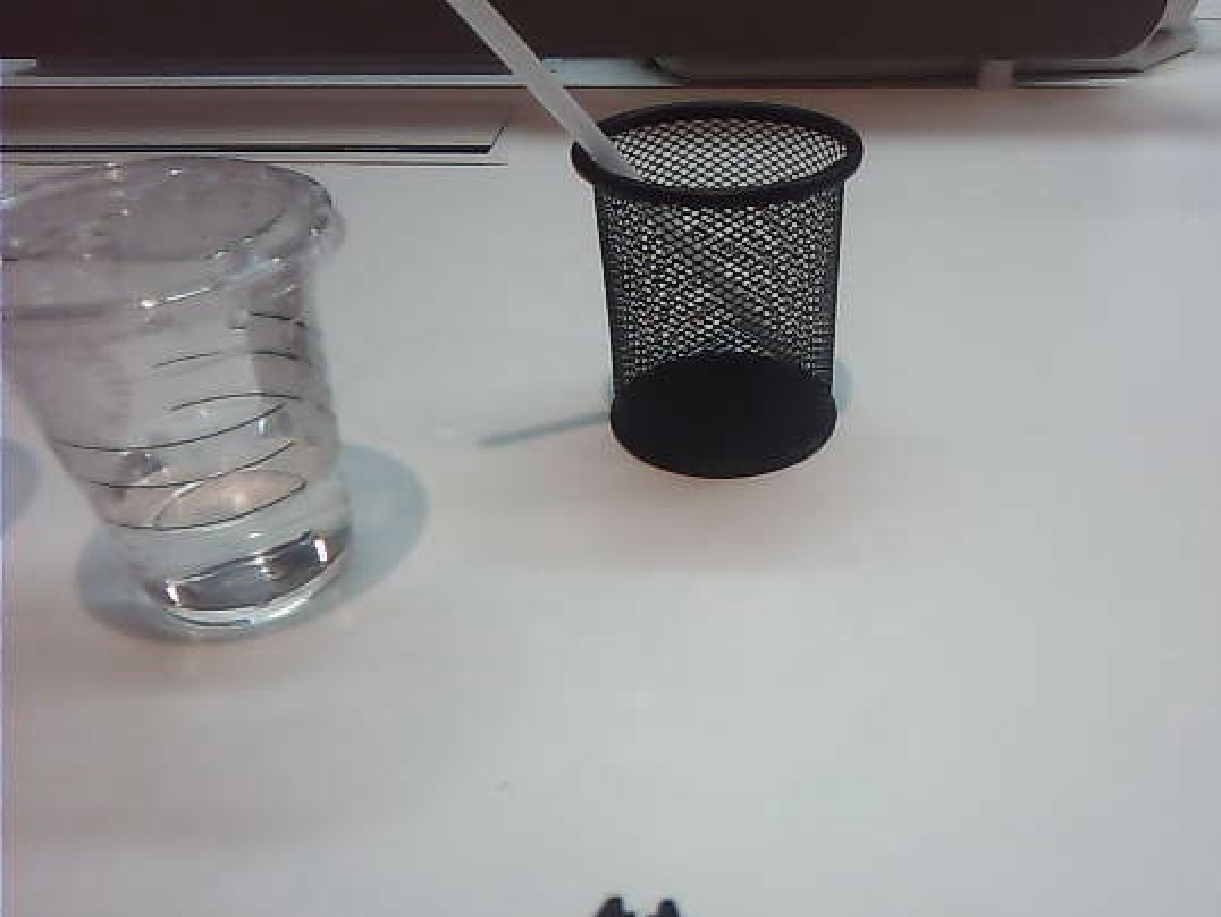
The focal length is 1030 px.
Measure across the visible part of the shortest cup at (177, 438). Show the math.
Real size: about 12.7 cm
Edge pixels: (164, 160), (186, 631)
Apparent size = sqrt((186 - 164)^2 + (631 - 160)^2) = 472 px
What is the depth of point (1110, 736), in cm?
26.6
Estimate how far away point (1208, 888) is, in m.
0.23
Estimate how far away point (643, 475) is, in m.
0.36
